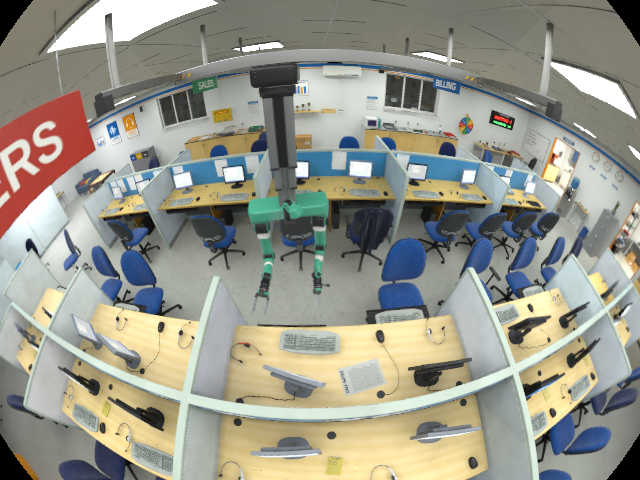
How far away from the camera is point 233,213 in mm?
3874

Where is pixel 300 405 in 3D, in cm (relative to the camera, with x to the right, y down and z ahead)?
(-12.7, 107.6, 118.8)

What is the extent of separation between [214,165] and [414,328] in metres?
3.495

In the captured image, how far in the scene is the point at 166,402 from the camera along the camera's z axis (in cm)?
107.6

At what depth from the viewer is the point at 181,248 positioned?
3353 mm

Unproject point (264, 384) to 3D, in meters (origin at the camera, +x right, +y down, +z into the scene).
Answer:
(-0.379, 0.987, 1.289)

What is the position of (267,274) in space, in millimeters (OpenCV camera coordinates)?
(-363, 238, 1518)

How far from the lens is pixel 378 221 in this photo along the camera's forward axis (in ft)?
7.802

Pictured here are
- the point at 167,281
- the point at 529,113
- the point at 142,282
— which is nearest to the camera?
the point at 142,282

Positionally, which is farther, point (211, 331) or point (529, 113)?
point (529, 113)

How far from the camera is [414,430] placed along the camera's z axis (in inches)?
39.37

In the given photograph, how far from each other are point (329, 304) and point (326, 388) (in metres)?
1.365

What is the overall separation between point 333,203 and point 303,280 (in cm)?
141.4

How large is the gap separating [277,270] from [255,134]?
421.5 centimetres

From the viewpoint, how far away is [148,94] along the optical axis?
179.17 inches

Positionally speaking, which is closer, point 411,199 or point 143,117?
point 411,199

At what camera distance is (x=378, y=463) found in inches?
33.84

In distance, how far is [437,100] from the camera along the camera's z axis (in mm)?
5235

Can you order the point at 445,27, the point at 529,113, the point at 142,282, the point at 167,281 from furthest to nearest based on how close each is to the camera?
the point at 529,113 → the point at 167,281 → the point at 142,282 → the point at 445,27

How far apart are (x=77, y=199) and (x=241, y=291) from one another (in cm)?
1027.6

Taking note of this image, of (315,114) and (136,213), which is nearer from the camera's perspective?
(136,213)

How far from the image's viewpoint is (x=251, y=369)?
1.366 m

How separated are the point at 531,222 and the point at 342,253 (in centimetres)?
317.8
